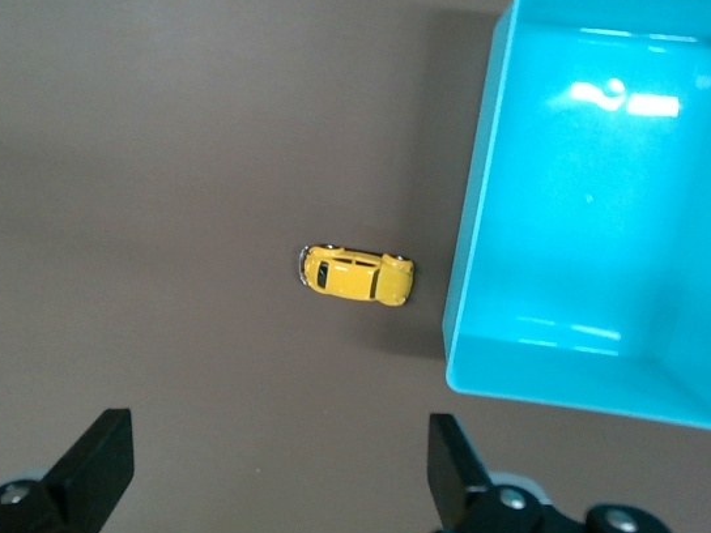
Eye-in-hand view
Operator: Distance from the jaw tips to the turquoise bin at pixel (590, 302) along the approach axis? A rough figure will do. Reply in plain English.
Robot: That'd be 32 centimetres.
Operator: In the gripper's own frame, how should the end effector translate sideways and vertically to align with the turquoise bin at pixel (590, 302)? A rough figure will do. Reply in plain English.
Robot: It's 28 centimetres to the right and 4 centimetres down.
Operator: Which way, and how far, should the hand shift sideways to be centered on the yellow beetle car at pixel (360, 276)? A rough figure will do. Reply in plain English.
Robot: Close to 5 centimetres to the right.
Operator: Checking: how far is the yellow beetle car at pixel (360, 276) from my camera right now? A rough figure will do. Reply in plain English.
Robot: Somewhere near 48 centimetres.
